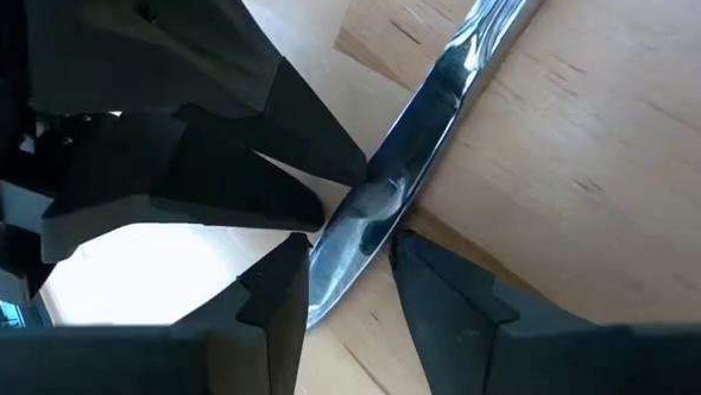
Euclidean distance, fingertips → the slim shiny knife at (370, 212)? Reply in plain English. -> Straight-line range from the fingertips to the slim shiny knife: 0.013 metres.
